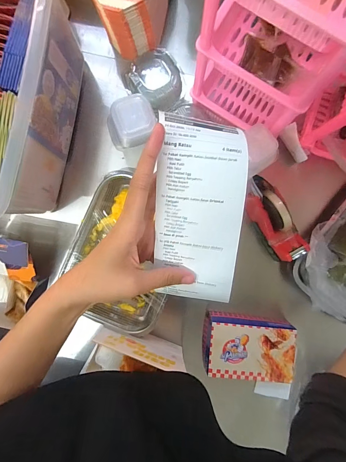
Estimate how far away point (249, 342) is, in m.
0.566
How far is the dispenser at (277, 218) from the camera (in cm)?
57.5
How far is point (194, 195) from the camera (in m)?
0.250
